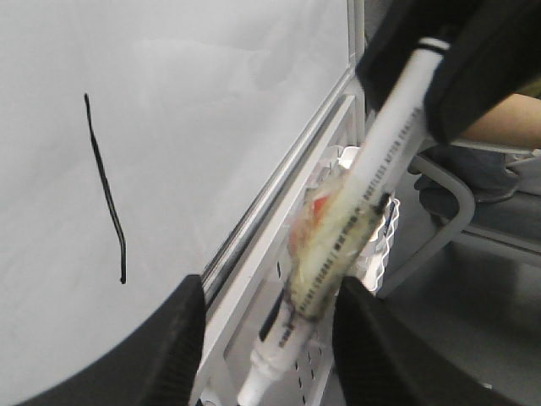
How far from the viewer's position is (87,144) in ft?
0.616

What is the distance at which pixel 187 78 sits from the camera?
9.85 inches

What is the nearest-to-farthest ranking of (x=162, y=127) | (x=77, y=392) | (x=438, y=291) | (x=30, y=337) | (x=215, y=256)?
(x=77, y=392) < (x=30, y=337) < (x=162, y=127) < (x=215, y=256) < (x=438, y=291)

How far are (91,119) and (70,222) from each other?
0.153 feet

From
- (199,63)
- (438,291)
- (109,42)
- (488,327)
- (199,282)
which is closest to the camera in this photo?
(199,282)

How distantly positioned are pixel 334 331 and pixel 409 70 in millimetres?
75

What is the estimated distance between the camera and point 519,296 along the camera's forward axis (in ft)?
3.725

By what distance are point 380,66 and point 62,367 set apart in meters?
0.182

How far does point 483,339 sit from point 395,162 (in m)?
1.115

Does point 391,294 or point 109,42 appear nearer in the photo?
point 109,42

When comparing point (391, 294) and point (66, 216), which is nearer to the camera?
point (66, 216)

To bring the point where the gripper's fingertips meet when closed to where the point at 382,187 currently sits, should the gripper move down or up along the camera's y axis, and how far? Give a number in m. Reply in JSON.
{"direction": "up", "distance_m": 0.033}

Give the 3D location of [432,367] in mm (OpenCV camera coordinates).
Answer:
(28, 32, 74)

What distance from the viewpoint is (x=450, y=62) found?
4.27 inches

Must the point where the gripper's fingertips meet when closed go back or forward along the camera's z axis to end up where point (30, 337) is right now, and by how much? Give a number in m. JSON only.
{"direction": "forward", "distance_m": 0.055}

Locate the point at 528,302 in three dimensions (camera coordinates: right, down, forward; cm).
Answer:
(68.4, 30.9, 111.7)

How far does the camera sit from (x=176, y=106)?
243 mm

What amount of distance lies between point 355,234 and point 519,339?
1140 mm

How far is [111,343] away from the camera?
0.703ft

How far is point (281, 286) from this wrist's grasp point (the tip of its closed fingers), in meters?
0.350

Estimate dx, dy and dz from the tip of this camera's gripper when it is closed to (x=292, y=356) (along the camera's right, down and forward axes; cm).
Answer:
(0.7, 2.0, 1.5)

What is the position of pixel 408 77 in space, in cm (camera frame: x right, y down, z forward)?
(3.8, -3.0, 11.7)

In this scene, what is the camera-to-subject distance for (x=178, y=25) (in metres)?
0.239

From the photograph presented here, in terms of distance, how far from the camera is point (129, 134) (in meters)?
0.211

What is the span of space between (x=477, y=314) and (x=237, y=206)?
101.8 cm

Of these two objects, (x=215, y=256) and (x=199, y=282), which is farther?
(x=215, y=256)

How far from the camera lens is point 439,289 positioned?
118.6 cm
